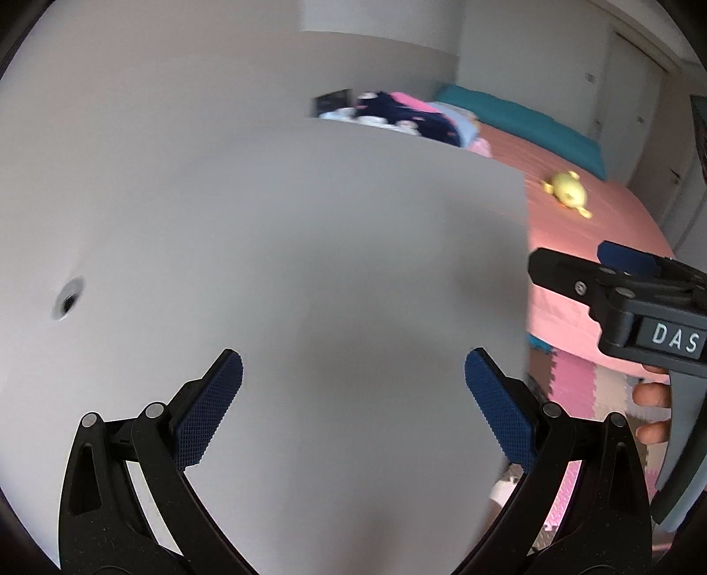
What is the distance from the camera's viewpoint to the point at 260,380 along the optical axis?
0.170 m

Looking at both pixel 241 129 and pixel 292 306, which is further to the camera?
pixel 241 129

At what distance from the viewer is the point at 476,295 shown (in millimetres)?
223

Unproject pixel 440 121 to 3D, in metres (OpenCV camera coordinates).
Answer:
(0.224, -0.427, 0.605)

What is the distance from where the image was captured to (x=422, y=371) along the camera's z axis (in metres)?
0.179

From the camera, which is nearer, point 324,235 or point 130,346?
point 130,346

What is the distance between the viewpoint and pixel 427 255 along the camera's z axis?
0.251 m

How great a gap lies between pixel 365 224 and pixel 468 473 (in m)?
0.241

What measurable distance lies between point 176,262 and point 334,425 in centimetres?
22.0

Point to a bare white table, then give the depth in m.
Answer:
(309, 221), 0.277 m

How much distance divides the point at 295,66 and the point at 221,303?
1.727 ft

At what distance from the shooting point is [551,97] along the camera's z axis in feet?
5.602

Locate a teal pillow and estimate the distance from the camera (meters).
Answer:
(521,119), 1.391 meters

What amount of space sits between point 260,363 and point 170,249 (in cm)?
17.9

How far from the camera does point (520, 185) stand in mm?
372

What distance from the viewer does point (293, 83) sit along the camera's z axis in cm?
45.8

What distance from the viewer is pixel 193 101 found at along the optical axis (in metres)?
0.293

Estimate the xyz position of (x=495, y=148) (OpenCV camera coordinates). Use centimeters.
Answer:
(74.6, -72.2, 119.2)

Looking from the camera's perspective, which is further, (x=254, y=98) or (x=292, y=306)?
(x=254, y=98)
